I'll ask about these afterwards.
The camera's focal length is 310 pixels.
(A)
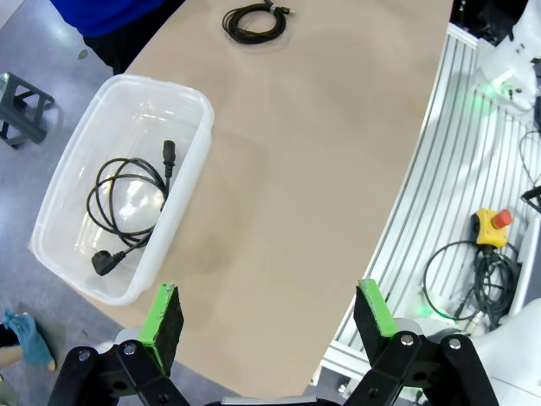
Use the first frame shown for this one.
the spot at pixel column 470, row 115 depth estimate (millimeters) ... 712
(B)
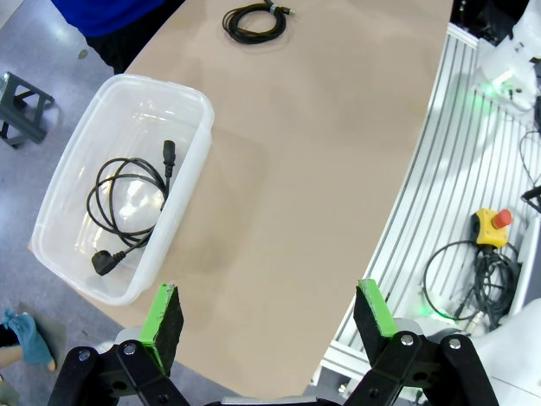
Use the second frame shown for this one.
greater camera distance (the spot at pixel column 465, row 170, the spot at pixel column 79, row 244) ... spot at pixel column 465, row 170
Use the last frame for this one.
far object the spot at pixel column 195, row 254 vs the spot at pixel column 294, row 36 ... spot at pixel column 294, row 36
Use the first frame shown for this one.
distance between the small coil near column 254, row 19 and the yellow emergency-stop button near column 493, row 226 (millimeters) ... 705
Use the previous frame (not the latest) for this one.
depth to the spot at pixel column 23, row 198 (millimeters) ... 1467
